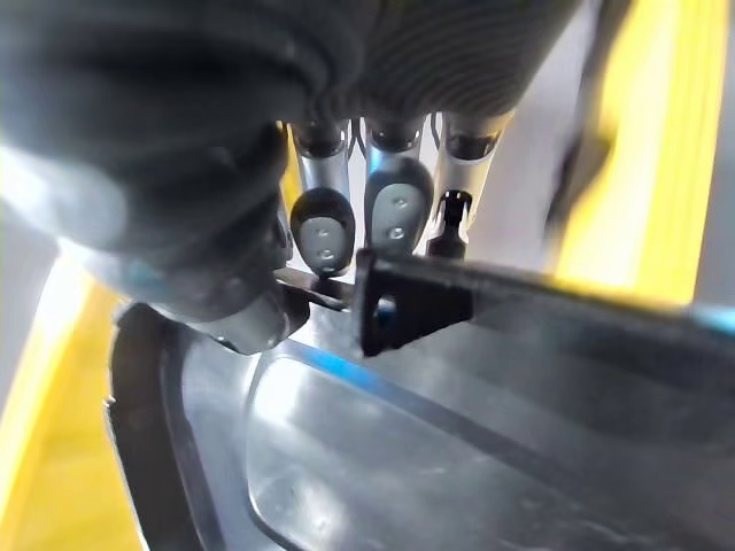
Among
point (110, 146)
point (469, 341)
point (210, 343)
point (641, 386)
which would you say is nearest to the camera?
point (110, 146)

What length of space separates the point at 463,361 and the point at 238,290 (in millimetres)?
61

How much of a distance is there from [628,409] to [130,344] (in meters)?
0.172

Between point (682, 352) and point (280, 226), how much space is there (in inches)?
3.32

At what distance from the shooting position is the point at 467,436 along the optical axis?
0.325ft

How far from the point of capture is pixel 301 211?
9.9 cm

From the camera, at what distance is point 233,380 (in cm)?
15.4

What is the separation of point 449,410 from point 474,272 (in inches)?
1.87

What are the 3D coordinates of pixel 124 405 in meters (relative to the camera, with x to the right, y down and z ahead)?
(-0.097, 0.050, 0.145)

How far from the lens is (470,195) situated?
0.104m

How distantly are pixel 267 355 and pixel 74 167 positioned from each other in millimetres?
112

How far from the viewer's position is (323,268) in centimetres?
11.1

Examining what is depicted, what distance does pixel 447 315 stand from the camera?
0.267 feet

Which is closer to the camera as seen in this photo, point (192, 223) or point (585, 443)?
point (192, 223)

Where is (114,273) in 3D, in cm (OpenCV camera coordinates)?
(-4.0, -0.2, 5.7)

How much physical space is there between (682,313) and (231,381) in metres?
0.152

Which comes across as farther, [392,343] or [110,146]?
[392,343]

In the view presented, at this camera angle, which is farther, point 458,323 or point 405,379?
point 405,379

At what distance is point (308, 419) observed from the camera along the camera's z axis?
13.5cm

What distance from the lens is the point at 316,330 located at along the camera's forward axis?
12.0 centimetres

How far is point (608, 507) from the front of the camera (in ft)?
0.266

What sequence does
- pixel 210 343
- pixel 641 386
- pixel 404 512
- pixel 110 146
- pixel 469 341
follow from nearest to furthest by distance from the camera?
pixel 110 146
pixel 641 386
pixel 469 341
pixel 404 512
pixel 210 343

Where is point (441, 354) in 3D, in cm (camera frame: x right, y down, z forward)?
(2.4, 1.9, 9.8)
